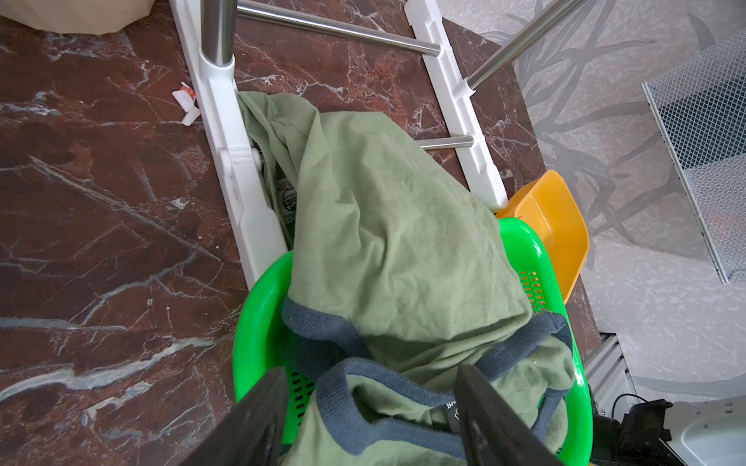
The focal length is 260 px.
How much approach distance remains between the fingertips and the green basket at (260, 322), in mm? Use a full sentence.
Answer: Ignoring sideways offset, the green basket at (260, 322) is ahead of the fingertips along the gripper's axis by 54 mm.
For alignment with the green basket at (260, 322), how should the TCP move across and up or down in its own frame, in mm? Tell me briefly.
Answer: Shift 66 mm to the left and 27 mm down.
